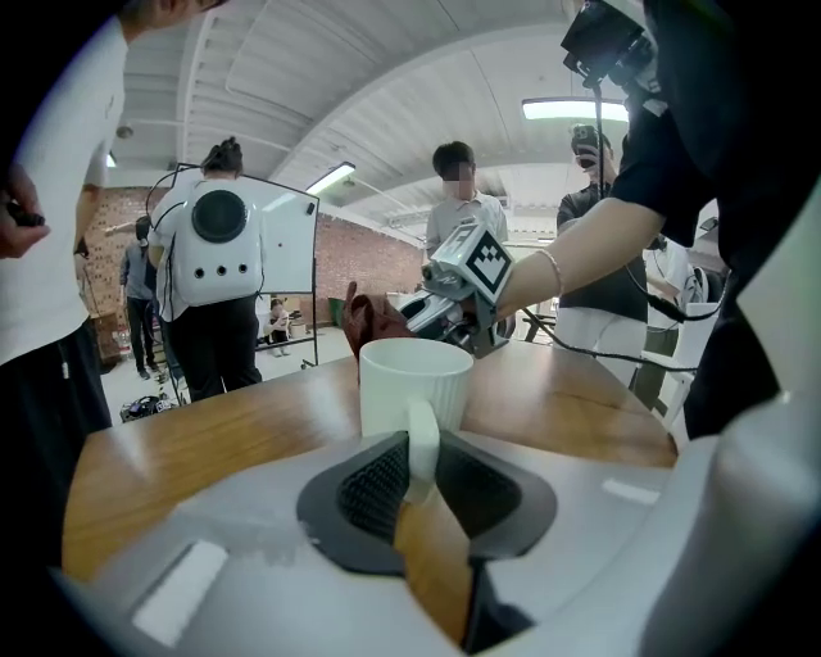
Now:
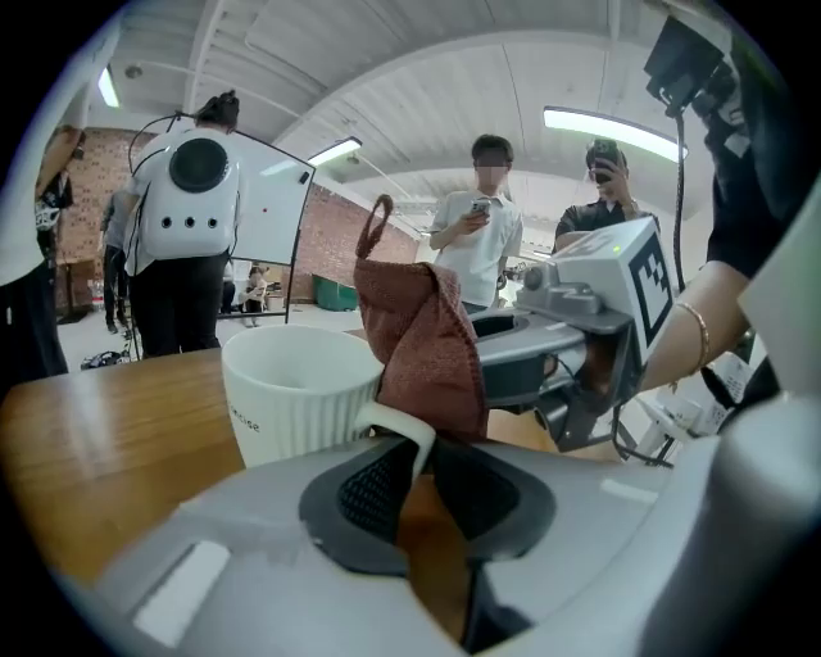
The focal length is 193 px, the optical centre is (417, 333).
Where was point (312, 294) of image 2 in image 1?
[330, 317]
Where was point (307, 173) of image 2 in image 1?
[312, 204]
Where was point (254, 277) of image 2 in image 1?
[276, 309]
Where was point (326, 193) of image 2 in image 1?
[328, 218]
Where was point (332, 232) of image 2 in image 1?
[340, 255]
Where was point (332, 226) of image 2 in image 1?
[339, 249]
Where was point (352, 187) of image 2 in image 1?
[351, 209]
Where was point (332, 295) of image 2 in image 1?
hidden
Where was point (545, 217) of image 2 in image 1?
[543, 204]
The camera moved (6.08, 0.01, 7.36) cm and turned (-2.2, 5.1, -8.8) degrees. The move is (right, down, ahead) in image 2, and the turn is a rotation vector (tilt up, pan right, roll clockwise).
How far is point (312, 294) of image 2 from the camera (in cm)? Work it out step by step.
Match in image 1: (330, 317)
Lens distortion: too large to triangulate
Estimated depth ≈ 377.3 cm
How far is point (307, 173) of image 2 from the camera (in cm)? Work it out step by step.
Match in image 1: (312, 204)
Lens distortion: too large to triangulate
Estimated depth ≈ 121.4 cm
